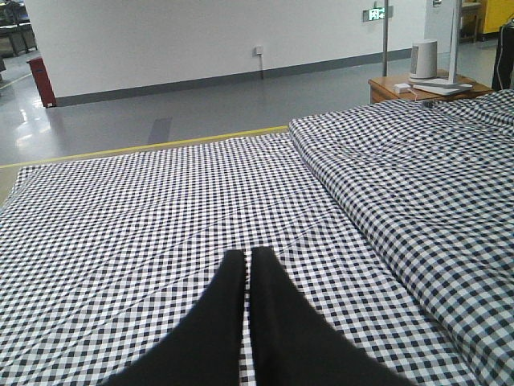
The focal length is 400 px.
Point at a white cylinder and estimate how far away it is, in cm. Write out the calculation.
Location: (423, 59)
Edges: (423, 40), (423, 78)
Span in the image = 78 − 40 = 38 px
Physical span ≈ 17.4 cm
Distance = focal length × physical span / span in the image = 400 × 17.4 / 38 = 183.2 cm
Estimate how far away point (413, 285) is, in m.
0.689
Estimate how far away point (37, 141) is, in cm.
368.1
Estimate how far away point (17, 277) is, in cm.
89.7
